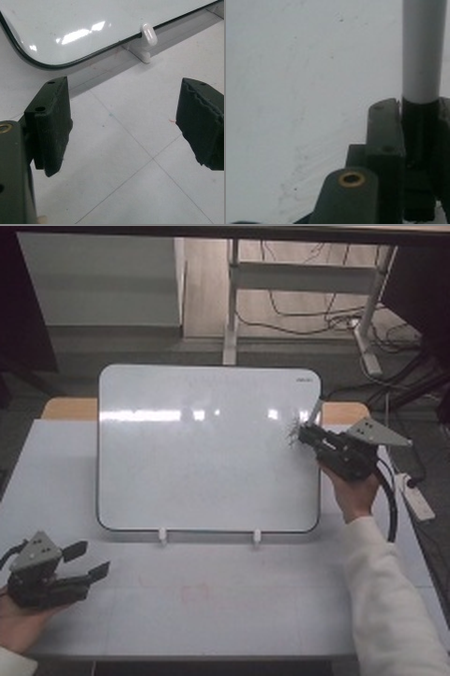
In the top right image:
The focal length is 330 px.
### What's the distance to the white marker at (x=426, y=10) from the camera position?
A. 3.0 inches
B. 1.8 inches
A.

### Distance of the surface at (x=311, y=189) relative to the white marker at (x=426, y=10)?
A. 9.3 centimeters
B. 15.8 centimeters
A.

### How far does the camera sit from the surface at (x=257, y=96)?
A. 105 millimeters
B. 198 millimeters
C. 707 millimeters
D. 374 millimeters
B.

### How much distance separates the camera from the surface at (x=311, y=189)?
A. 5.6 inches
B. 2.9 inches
A.

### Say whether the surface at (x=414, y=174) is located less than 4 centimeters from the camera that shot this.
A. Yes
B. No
B.

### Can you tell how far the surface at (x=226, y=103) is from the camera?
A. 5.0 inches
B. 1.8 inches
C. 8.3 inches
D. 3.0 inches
C.

